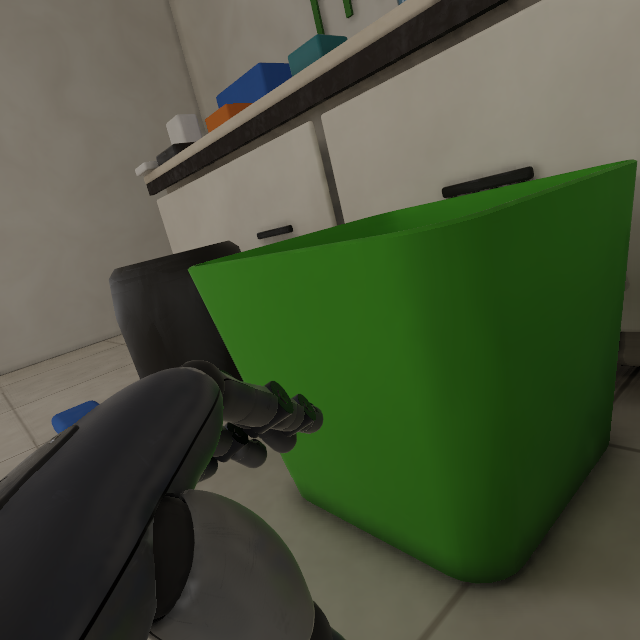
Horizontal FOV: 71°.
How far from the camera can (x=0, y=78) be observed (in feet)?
8.12

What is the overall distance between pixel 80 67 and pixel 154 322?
247.2cm

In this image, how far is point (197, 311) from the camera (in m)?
1.11

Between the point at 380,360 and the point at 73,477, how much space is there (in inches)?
14.03

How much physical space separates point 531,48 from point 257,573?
0.86 m

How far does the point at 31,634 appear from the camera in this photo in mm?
60

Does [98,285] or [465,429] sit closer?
[465,429]

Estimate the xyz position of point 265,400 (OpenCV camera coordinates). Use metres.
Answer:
(-0.020, 0.030, 0.165)

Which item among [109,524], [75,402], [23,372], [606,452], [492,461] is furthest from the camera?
[23,372]

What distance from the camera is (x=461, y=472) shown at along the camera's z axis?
1.405 feet

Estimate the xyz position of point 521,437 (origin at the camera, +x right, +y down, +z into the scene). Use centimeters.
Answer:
(19.9, 11.6, 44.4)

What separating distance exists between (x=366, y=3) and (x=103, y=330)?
2310 mm

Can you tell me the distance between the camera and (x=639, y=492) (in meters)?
0.57

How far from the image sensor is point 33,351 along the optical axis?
2598 mm

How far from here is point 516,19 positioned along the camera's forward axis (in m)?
0.72

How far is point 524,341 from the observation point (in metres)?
0.42

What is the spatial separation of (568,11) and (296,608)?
85.3 cm

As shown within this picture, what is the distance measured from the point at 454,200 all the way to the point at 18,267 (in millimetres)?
2608

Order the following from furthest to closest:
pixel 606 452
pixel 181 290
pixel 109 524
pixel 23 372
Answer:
pixel 23 372, pixel 181 290, pixel 606 452, pixel 109 524

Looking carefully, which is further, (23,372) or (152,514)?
(23,372)

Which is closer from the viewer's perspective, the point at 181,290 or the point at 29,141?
the point at 181,290

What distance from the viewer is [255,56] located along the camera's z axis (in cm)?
260.3

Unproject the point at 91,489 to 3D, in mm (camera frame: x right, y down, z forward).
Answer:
(-41, 31, 81)
